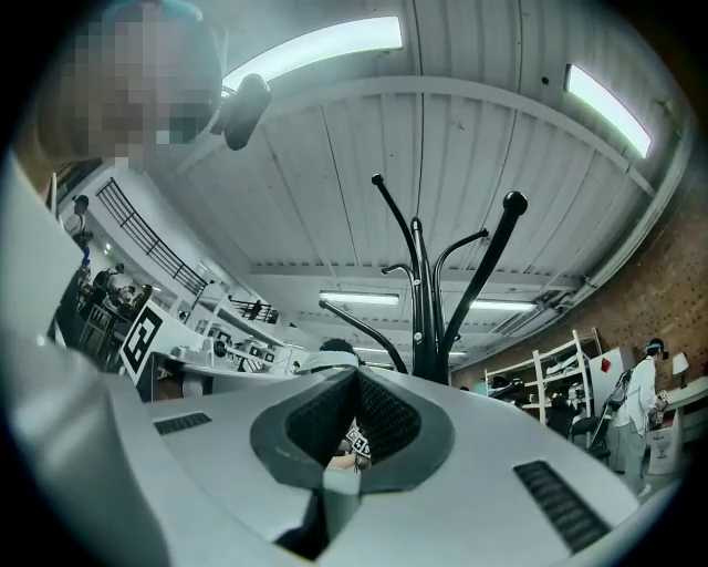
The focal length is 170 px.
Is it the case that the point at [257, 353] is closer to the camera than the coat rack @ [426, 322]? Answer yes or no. No
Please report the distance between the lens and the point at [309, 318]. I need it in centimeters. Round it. About 381 cm
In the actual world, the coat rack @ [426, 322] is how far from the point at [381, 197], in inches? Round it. About 61 in
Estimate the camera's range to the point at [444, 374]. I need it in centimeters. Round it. About 17 cm
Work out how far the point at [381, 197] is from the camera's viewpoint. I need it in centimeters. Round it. About 151 cm
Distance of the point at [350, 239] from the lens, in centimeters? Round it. About 202 cm
